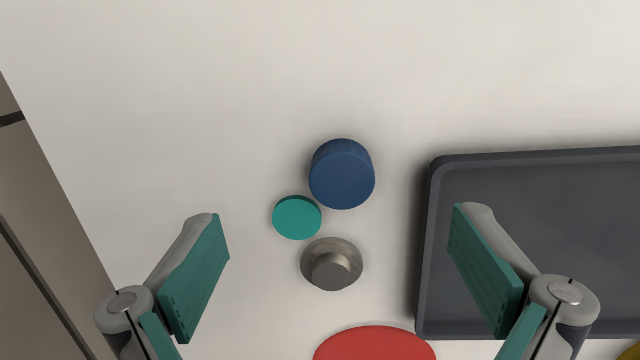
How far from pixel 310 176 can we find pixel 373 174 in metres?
0.034

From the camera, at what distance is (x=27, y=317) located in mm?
397

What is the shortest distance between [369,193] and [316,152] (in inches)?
1.50

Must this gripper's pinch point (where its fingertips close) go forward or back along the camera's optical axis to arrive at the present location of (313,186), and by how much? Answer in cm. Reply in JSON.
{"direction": "forward", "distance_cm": 3.5}

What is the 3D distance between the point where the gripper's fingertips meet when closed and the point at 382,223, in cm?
7.7

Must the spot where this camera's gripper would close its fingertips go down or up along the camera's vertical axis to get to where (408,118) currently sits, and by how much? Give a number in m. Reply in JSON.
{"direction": "up", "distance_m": 0.055}

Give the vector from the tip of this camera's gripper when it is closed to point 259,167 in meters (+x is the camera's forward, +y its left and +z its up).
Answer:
(0.053, 0.043, 0.029)

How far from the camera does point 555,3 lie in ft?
0.467

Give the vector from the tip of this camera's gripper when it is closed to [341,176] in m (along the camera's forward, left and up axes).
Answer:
(0.031, -0.005, 0.024)

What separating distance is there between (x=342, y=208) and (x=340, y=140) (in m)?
0.038

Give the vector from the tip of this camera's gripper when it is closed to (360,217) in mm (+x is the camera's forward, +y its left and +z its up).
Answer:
(67, -20, -3)

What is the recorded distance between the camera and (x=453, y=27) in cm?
14.9

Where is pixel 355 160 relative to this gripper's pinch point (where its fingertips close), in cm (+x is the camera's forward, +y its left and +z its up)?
(2.7, -1.2, 3.2)

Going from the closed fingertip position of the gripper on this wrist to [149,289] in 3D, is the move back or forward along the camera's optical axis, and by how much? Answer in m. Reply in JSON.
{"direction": "back", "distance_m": 0.037}

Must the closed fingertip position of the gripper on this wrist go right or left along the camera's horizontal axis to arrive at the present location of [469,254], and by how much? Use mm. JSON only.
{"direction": "right", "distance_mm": 47}

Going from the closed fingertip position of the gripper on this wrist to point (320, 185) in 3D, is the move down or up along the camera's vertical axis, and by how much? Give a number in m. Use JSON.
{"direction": "up", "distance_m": 0.019}

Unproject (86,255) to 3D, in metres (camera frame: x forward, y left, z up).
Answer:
(0.492, 0.369, -0.119)

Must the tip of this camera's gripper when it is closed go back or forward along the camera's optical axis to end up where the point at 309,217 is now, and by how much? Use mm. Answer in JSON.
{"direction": "forward", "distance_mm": 63}

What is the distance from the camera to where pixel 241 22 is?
15.1 cm

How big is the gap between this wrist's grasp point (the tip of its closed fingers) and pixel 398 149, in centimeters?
7.1
